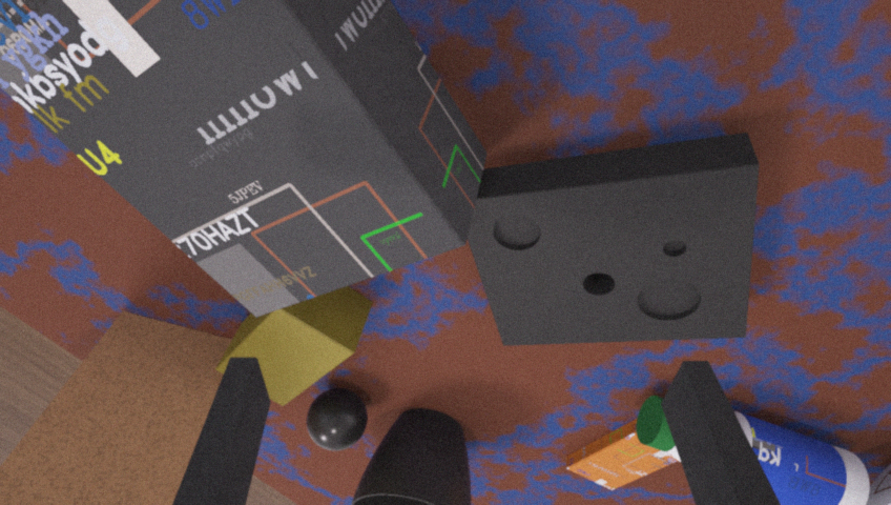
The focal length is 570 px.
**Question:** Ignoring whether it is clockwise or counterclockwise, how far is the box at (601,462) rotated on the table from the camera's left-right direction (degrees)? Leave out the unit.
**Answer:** 61

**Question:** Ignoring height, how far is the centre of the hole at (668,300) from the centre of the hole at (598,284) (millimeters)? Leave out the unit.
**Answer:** 34

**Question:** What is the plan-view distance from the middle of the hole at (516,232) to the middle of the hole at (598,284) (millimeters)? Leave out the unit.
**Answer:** 49

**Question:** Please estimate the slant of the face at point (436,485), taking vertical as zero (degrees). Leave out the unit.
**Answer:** 6

